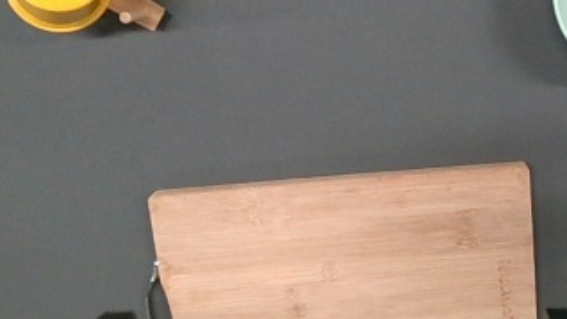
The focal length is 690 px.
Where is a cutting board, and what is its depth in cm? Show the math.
Pixel: (352, 300)
Opposite edges: (172, 315), (533, 288)
Apparent span = √((533 - 172)² + (315 - 288)²) = 362 px
Actual span ≈ 32.4 cm
Distance from the camera = focal length × actual span / apparent span = 690 × 32.4 / 362 = 61.8 cm
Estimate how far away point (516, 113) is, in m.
0.598
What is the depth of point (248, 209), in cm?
60.1
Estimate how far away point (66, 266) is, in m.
0.625
